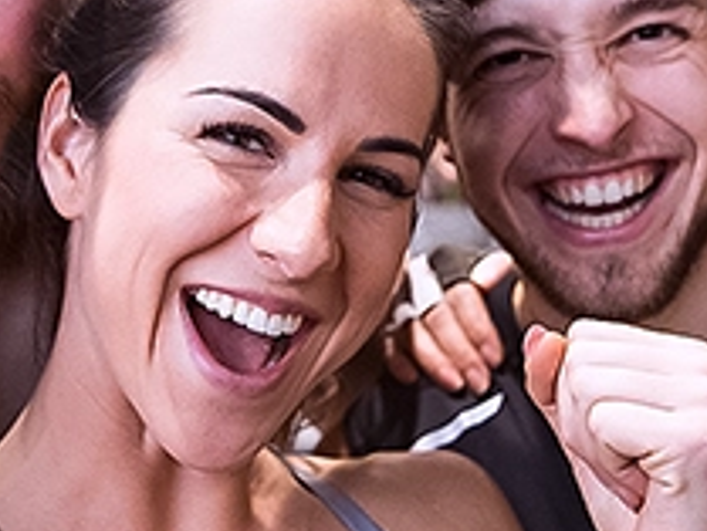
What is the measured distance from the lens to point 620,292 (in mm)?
1900

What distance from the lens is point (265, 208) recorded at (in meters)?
1.37

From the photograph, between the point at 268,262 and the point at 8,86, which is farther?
the point at 8,86

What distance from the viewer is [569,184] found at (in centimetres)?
186

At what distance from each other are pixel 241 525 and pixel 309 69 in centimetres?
50

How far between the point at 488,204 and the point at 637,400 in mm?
653

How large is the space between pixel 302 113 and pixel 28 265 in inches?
27.9

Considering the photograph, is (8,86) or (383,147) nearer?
(383,147)

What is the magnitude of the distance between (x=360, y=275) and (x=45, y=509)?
0.39 m

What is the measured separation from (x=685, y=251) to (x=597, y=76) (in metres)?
0.26

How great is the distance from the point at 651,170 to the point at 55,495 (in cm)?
82

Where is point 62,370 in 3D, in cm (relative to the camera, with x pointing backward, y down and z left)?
(-156, 11, 30)

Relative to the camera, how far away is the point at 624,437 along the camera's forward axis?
128 centimetres

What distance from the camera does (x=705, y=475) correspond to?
1.28 m

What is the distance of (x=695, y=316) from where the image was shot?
1942mm

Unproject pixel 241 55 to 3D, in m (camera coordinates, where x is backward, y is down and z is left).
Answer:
(-1.39, -0.19, 0.10)

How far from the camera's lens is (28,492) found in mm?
1513

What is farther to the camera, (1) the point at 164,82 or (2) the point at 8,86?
(2) the point at 8,86

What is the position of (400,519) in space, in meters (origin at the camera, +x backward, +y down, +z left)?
(-1.68, 0.27, -0.05)

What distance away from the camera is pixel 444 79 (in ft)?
5.03

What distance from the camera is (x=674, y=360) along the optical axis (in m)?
1.31
